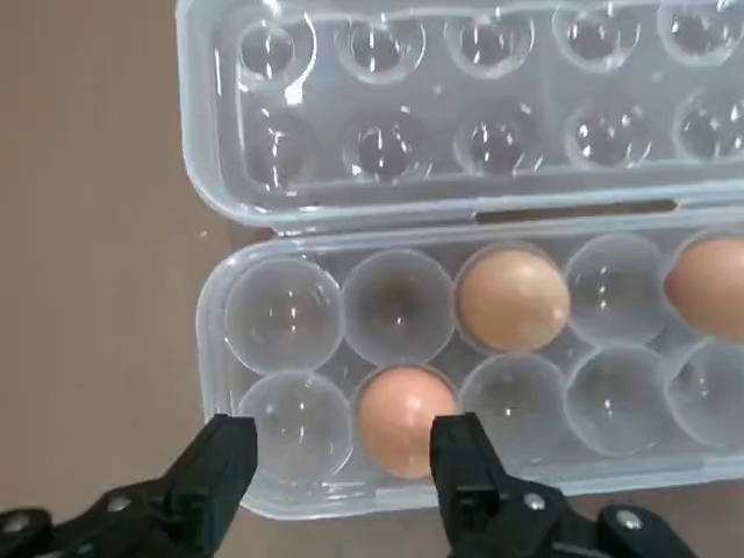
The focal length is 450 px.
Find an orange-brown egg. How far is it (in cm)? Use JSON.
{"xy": [703, 285], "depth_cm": 18.2}
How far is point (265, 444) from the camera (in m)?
0.194
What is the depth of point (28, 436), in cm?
20.4
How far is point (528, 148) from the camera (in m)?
0.192
